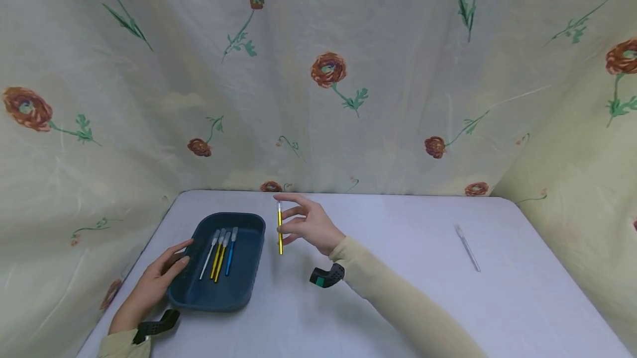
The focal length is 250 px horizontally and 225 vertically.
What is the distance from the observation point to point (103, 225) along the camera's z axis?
0.457 m

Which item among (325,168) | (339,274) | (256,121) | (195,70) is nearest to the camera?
(339,274)

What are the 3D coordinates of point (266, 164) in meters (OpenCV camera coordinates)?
(-0.123, -0.043, 0.711)

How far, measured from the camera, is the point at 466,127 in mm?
569

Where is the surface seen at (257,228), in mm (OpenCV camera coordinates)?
(-136, 143, 648)

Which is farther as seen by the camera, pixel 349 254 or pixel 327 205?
pixel 327 205

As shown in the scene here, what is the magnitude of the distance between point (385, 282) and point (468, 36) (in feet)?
1.601

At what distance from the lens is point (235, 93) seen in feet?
1.751

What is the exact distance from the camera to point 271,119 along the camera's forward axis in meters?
0.596

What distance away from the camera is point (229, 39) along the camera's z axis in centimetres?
45.5

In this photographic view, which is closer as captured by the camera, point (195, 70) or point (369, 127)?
point (195, 70)

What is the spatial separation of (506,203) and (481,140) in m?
0.284

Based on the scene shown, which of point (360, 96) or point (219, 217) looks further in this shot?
point (219, 217)

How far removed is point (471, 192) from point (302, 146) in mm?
525

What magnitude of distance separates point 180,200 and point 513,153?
35.96 inches

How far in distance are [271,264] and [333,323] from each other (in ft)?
0.620

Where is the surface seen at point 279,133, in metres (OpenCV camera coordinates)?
(-0.077, -0.123, 0.634)

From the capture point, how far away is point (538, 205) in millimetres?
681

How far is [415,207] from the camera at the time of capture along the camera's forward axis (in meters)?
0.719

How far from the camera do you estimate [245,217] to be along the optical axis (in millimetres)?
647

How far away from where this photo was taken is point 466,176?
701 mm

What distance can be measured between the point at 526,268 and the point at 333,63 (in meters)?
0.657

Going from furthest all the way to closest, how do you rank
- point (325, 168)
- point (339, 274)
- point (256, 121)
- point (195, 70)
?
point (325, 168)
point (256, 121)
point (195, 70)
point (339, 274)
